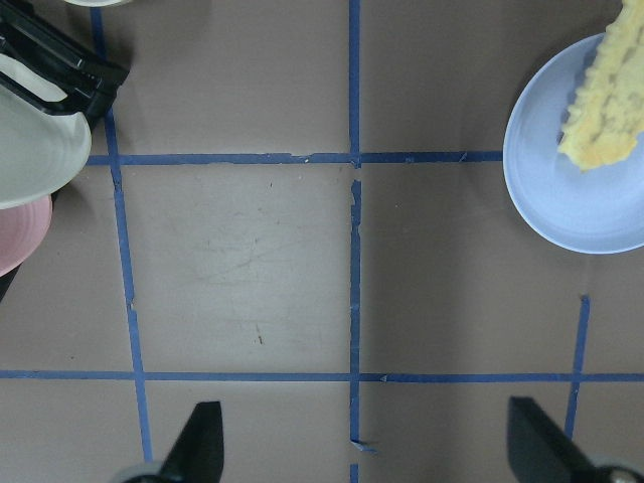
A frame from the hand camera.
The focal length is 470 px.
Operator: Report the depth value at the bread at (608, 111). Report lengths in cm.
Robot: 42.1 cm.
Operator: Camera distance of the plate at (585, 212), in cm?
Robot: 46.2 cm.
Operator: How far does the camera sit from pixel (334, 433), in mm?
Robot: 540 mm.
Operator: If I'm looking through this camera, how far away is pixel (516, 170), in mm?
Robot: 446 mm.
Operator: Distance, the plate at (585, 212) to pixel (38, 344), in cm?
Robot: 60.4 cm.
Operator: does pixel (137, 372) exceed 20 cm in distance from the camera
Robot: Yes.
